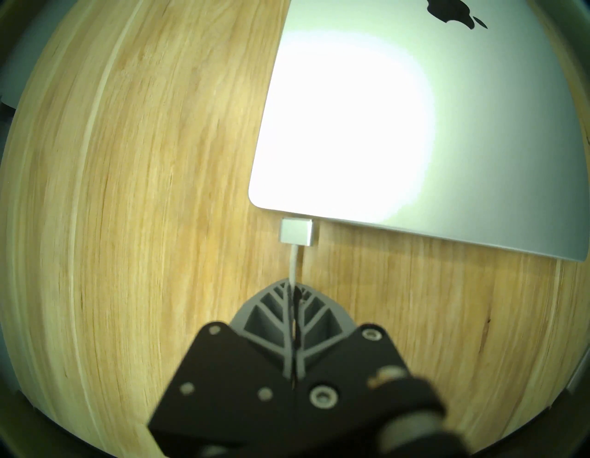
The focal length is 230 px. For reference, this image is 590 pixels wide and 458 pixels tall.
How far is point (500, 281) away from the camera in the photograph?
0.11m

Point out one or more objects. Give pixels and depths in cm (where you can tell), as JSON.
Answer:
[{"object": "thin white charging cable", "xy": [293, 268]}, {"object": "thin silver MacBook", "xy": [367, 128], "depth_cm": 11.2}]

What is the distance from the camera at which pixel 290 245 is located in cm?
13.0

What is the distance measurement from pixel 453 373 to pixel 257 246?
0.457 feet

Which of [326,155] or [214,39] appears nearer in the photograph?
[326,155]

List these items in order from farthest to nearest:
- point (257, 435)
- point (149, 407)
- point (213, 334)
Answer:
point (149, 407)
point (213, 334)
point (257, 435)

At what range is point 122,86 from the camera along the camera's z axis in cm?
16.2

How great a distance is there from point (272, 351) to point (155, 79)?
20.4 centimetres

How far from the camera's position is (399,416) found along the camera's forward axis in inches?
1.62

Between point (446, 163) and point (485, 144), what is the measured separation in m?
0.03

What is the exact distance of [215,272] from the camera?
13.6 cm

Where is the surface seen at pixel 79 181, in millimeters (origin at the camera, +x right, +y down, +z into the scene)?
(-182, -36, 163)

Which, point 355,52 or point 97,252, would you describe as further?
point 97,252

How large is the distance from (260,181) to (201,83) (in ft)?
0.32

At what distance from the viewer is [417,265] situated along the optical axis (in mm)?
119

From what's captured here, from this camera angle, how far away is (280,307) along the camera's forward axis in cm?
9.4

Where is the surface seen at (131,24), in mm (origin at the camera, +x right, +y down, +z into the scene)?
(-164, -204, 172)

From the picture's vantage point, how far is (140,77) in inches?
6.28
